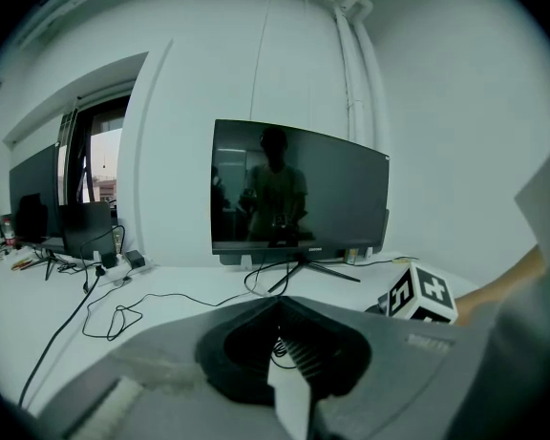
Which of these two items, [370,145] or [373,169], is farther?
[370,145]

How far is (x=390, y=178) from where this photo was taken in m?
0.704

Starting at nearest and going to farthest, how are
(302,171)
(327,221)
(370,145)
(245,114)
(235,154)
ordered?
(235,154) < (302,171) < (327,221) < (245,114) < (370,145)

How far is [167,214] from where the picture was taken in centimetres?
49.7

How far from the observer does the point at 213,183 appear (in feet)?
1.120

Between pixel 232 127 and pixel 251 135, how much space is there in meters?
0.054

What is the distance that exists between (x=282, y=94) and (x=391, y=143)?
677mm

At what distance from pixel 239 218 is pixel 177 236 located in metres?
0.347

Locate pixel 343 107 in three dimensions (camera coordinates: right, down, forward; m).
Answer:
(0.367, -0.607, 0.619)

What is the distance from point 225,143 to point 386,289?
649mm

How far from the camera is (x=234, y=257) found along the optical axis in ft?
1.578

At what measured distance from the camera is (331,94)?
0.591 meters

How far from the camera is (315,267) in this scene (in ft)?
1.671

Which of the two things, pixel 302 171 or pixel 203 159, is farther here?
pixel 203 159

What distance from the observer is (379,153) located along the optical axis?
0.433 meters

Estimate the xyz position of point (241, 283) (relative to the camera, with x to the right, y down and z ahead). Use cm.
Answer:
(-10.2, 19.4, 40.8)

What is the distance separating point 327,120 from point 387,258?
0.761 meters

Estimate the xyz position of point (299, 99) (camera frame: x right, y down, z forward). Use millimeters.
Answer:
(115, -565, 559)

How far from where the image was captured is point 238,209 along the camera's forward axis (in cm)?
36.6

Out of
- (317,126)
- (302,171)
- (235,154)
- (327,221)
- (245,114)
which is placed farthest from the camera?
(317,126)

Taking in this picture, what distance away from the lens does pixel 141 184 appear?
44.8 cm

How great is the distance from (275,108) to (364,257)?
2.660 ft
